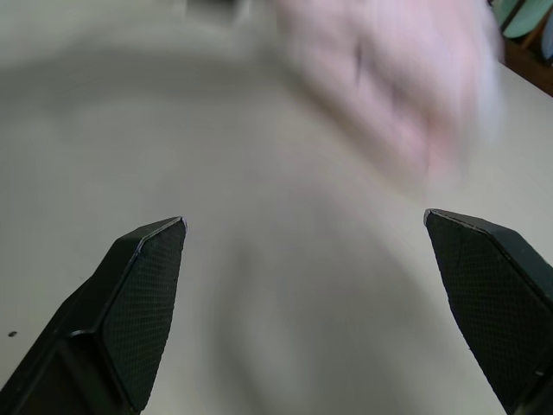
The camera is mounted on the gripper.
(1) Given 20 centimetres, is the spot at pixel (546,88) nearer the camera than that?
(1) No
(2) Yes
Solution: 1
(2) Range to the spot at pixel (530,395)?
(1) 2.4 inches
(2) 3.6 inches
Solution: 1
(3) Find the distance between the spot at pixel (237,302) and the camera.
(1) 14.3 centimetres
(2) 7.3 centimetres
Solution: 1
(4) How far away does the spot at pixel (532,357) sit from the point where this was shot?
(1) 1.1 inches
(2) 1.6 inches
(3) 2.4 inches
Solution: 3
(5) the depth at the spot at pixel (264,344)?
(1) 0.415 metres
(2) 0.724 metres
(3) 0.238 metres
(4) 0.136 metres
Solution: 4
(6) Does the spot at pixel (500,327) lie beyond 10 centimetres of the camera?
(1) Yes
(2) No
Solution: 2
